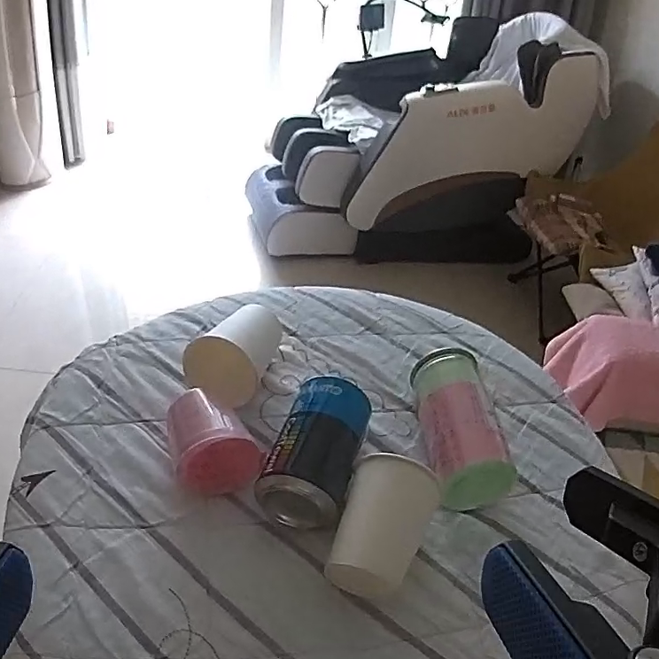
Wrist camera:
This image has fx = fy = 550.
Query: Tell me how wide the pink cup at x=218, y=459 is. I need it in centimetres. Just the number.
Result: 6
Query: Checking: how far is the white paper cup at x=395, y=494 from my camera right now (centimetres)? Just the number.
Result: 36
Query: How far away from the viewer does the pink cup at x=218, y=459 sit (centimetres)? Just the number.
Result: 41
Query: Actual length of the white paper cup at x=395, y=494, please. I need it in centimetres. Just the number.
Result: 10
